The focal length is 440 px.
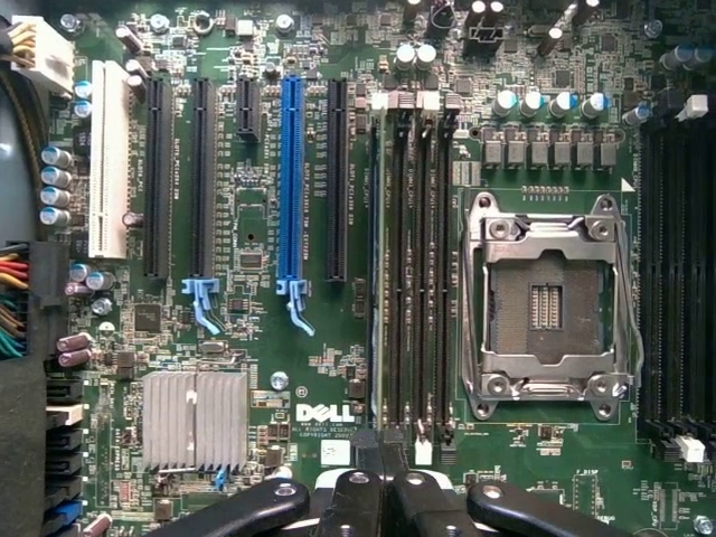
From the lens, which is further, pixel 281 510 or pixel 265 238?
pixel 265 238

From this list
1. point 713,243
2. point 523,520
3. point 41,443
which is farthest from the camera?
point 713,243

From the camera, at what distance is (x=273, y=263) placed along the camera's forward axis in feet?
0.667

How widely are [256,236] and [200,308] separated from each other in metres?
0.041

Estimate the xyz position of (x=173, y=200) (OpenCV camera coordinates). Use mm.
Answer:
(-85, -34, 203)

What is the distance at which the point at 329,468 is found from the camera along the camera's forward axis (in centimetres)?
20.2

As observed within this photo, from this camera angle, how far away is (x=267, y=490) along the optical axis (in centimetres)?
9.6

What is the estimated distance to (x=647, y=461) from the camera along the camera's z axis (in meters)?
0.201

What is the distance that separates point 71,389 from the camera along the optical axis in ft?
0.640

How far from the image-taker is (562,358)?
19.9 cm

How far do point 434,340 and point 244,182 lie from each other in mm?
113

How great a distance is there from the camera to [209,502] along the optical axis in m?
0.202

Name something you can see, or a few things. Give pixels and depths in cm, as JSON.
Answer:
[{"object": "empty CPU socket", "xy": [547, 298], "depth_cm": 20.0}, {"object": "ram", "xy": [375, 280], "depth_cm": 18.5}, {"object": "motherboard", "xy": [269, 413], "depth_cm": 20.2}]

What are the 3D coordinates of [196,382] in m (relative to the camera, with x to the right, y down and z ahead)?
(-0.071, 0.048, 0.194)

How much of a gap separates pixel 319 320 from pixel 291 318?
0.042 feet

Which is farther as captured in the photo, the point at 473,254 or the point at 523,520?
the point at 473,254

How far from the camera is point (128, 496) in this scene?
0.202 m

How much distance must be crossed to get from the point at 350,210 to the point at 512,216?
7.4cm
